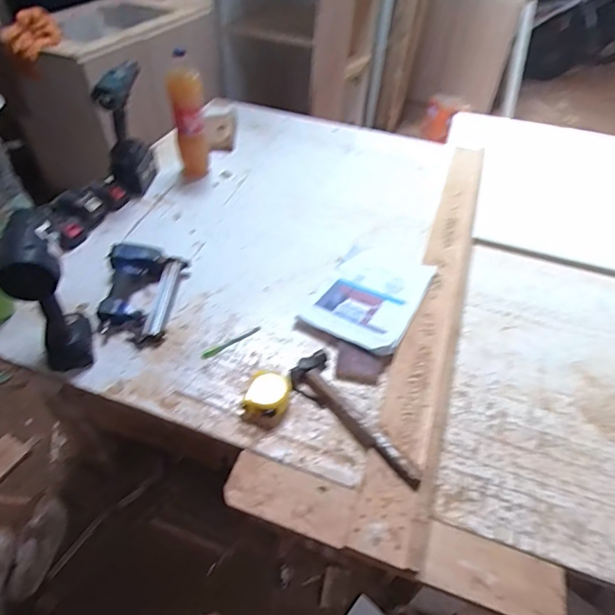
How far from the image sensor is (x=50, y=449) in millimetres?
1620

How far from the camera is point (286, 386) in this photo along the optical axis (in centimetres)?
77.4

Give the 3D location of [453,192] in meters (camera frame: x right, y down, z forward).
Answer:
(0.412, -0.326, 1.250)

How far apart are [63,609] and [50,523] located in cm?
25.3

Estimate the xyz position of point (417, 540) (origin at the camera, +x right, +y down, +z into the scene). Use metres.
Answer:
(0.155, 0.329, 0.623)

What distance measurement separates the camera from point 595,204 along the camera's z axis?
56.76 inches

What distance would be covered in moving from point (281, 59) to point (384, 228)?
107.6 centimetres

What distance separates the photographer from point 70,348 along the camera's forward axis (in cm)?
79.7

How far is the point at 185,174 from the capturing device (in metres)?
1.286

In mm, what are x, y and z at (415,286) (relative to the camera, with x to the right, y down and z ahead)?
(244, -48, 1001)

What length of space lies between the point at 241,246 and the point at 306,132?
652 millimetres

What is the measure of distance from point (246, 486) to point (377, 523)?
0.663 ft

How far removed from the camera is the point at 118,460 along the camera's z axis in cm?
144.1

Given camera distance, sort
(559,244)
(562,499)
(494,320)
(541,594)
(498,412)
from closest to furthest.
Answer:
(541,594)
(562,499)
(498,412)
(494,320)
(559,244)

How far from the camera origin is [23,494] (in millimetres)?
1549

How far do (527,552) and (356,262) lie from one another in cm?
65.6

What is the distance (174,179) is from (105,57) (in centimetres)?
110.7

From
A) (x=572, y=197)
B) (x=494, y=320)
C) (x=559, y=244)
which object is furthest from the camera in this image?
(x=572, y=197)

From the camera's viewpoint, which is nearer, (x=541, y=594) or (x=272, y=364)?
(x=541, y=594)

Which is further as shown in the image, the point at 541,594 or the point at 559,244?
the point at 559,244

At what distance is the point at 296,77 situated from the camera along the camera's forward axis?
1830 mm

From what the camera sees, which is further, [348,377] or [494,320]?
[494,320]

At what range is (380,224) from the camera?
117.9 centimetres
